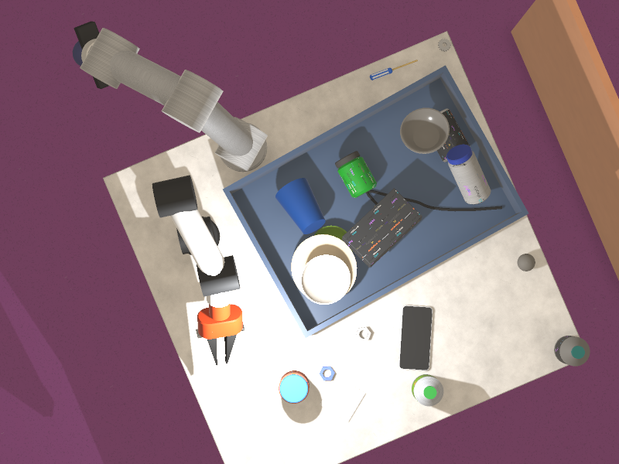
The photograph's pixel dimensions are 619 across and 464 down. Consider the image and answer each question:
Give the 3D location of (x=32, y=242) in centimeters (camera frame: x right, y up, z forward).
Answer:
(-80.0, -3.0, 491.1)

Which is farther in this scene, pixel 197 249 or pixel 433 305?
pixel 433 305

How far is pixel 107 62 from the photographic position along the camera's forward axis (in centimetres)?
353.2

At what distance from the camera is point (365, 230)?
4003 mm

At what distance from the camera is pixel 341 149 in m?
4.113

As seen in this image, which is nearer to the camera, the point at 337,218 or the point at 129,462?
the point at 337,218

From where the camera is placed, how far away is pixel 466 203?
410.9 cm

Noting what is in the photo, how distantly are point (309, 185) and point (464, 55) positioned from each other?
105.8cm

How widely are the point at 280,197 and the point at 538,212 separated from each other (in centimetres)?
113.6

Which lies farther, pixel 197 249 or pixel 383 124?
pixel 383 124

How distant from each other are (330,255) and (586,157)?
94.7cm

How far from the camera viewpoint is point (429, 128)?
4.044 meters

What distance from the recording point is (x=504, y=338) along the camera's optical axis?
410.2 cm

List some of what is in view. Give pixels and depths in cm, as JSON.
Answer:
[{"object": "bottle", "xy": [572, 350], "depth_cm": 394.6}, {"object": "cup", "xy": [301, 205], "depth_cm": 401.5}]

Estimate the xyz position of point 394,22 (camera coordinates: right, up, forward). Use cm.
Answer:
(24.5, 60.6, 492.8)

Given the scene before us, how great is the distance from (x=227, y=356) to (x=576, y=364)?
82.1 centimetres

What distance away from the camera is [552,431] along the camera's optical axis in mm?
4892

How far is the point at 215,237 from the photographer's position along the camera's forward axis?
4.075m
